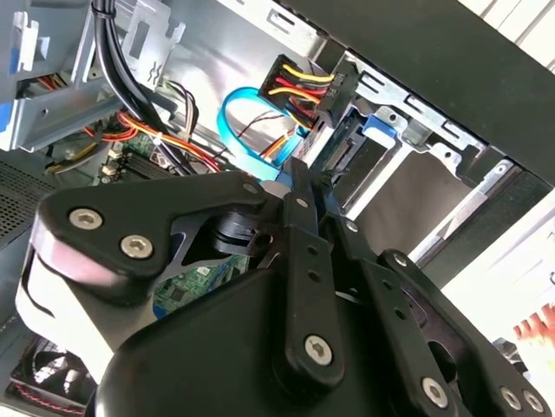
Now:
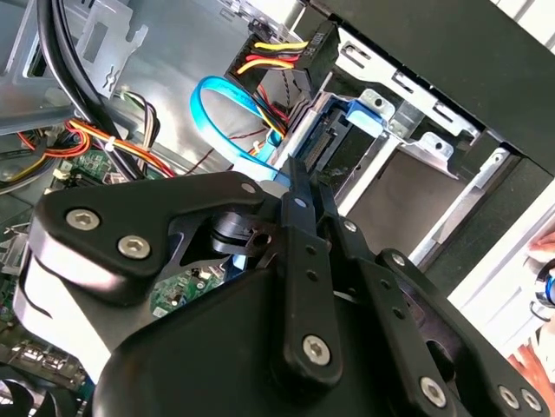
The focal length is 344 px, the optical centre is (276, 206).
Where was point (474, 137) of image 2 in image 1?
[480, 150]
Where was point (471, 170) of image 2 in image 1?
[474, 180]
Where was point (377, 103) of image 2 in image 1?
[392, 118]
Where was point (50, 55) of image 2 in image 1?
[106, 69]
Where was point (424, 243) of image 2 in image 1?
[429, 238]
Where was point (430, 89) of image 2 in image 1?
[439, 110]
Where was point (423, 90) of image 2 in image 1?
[433, 111]
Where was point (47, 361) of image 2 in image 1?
hidden
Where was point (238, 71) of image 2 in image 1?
[268, 92]
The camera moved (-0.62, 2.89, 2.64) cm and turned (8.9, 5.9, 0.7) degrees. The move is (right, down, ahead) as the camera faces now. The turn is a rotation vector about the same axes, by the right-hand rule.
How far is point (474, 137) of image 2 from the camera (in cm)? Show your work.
Same point in image 1: (480, 150)
Lens distortion: small
With the camera's turn undone = (480, 150) rotated by (-8.9, -5.9, -0.7) degrees = (432, 203)
Disparity in y = 203 − 137 = 66 px
Pixels from centre = 203 − 206 = -3 px
Depth = (focal length × move down − pixels from centre × move ahead) / disparity = (344 × 2.89 − (-3) × 2.64) / 66 = (994.16 − (-7.92)) / 66 = 1002.08 / 66 = 15.2 cm
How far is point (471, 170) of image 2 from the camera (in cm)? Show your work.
Same point in image 1: (474, 180)
Lens distortion: small
With the camera's turn undone = (474, 180) rotated by (-8.9, -5.9, -0.7) degrees = (429, 231)
Disparity in y = 231 − 170 = 61 px
Pixels from centre = 231 − 206 = 25 px
Depth = (focal length × move down − pixels from centre × move ahead) / disparity = (344 × 2.89 − 25 × 2.64) / 61 = (994.16 − 66) / 61 = 928.16 / 61 = 15.2 cm
